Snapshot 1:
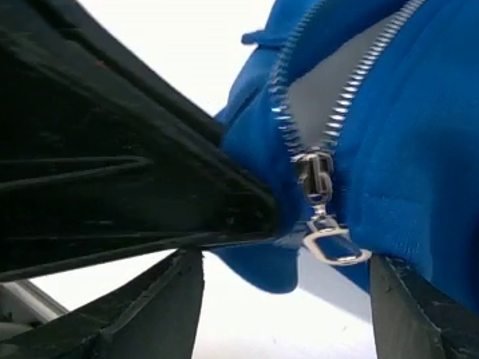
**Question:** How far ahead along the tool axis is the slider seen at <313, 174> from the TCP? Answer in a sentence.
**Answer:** The along-axis distance from the fingertips to the slider seen at <313, 174> works out to 1.5 cm.

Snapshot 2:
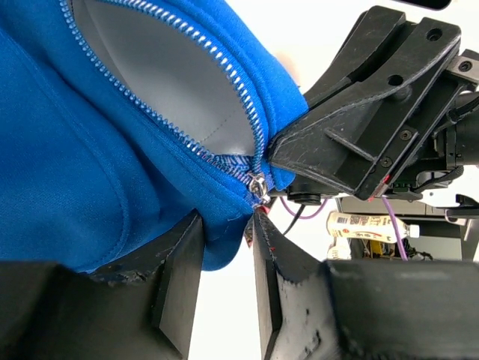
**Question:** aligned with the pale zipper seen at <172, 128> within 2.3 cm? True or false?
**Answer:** False

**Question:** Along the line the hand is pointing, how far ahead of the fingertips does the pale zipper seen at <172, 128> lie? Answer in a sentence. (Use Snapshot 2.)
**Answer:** Moving straight along its axis, the tool tip reaches the level of the pale zipper seen at <172, 128> after 1.4 cm.

